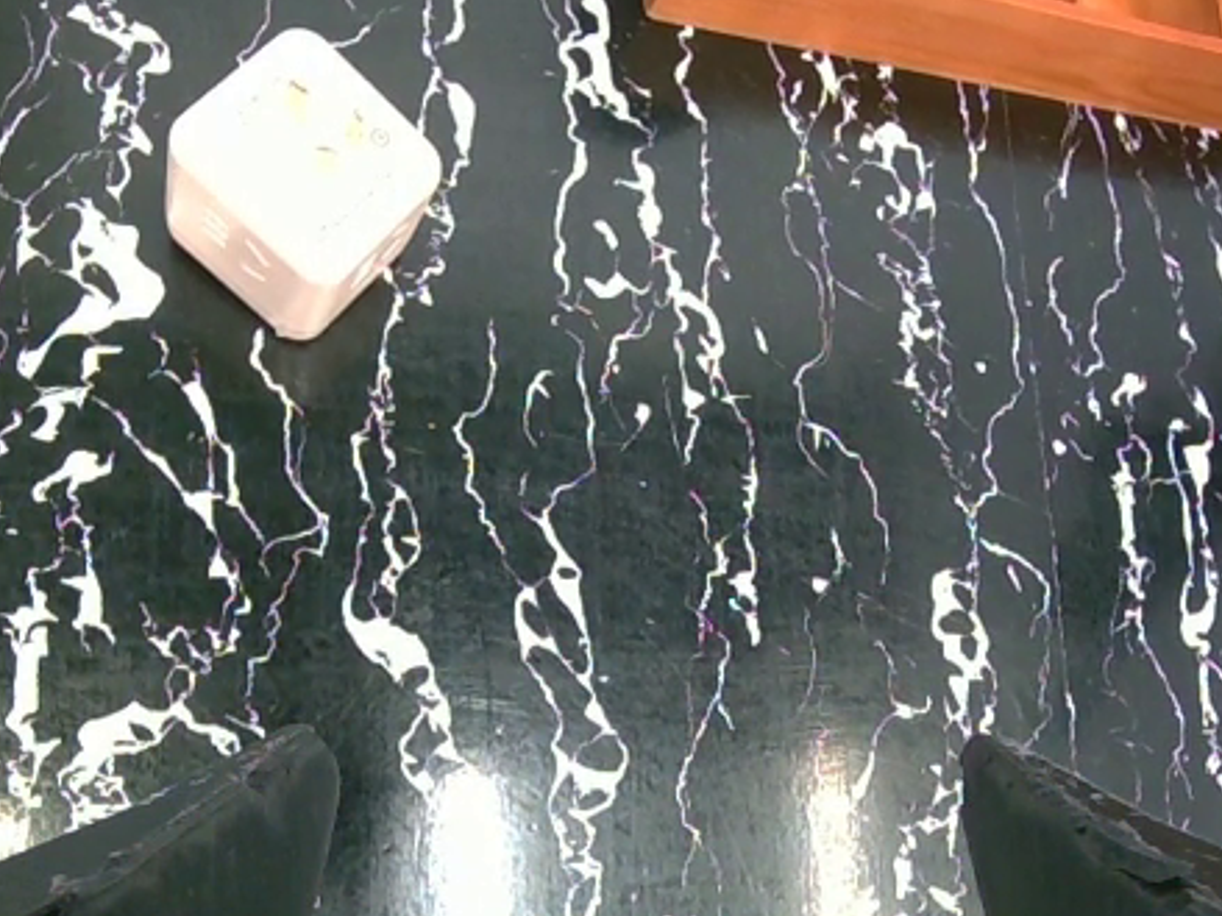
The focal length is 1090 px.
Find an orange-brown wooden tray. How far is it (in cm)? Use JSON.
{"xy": [1209, 26], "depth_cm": 47.4}
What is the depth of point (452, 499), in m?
0.36
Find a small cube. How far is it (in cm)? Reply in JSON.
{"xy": [302, 179], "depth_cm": 29.0}
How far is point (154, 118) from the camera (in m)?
0.34
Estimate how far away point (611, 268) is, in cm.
39.2
